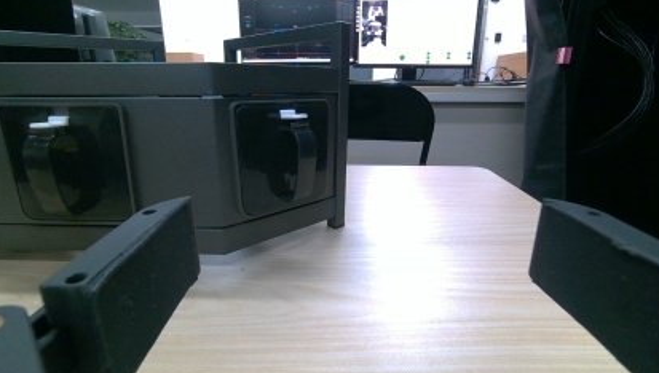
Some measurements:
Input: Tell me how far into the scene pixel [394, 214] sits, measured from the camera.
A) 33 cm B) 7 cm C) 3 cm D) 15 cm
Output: A)
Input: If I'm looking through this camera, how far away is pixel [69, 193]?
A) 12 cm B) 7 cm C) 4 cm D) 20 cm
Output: D)
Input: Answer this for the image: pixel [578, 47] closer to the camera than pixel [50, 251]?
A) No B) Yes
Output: A)
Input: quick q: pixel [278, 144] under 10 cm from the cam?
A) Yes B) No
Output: B)
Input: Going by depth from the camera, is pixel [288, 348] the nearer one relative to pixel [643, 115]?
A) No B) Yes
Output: B)
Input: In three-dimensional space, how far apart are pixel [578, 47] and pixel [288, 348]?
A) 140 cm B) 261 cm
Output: A)
